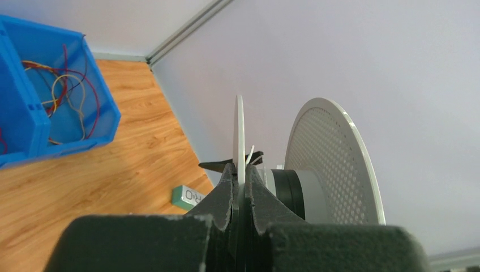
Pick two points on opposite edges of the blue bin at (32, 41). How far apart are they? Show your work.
Physical size ~ 25.7 cm
Opposite edges: (60, 28), (60, 156)
Size in the image = 156 - 28 = 128 px
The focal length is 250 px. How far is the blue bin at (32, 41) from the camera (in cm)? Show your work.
Depth = focal length * physical size / size in the image = 250 * 25.7 / 128 = 50.2 cm
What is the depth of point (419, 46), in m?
0.634
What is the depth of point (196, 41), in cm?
84.7
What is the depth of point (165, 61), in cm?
90.8
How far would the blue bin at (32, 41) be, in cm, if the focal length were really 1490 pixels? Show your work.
Depth = focal length * physical size / size in the image = 1490 * 25.7 / 128 = 299.2 cm
